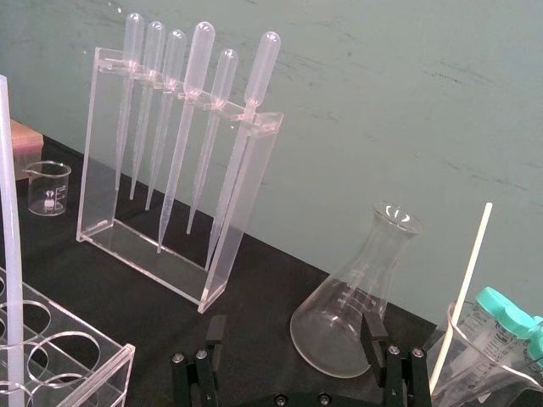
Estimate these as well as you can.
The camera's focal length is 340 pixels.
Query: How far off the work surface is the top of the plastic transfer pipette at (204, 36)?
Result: 22.8 cm
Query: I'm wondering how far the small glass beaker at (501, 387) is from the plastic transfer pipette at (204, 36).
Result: 33.0 cm
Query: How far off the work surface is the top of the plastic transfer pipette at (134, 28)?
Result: 21.6 cm
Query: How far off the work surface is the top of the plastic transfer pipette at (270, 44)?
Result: 23.6 cm
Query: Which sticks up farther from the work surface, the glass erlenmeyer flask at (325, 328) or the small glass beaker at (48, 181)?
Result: The glass erlenmeyer flask
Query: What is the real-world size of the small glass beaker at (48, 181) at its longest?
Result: 6.0 cm
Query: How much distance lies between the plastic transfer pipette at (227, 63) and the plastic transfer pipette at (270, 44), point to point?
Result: 3.2 cm
